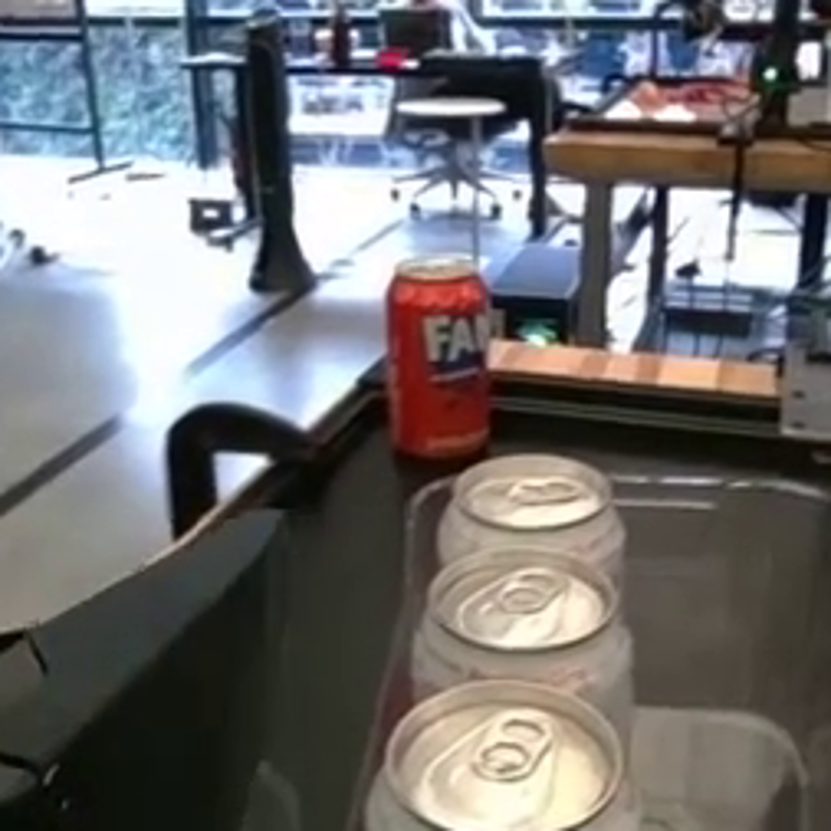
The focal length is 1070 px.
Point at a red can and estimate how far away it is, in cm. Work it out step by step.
Location: (435, 293)
Edges: (440, 257), (440, 458)
Size in the image = 458 − 257 = 201 px
True size ≈ 13.1 cm
Depth = focal length × true size ÷ size in the image = 1070 × 13.1 ÷ 201 = 69.7 cm
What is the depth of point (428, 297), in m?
0.657
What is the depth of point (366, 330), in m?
3.481
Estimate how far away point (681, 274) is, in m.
3.192
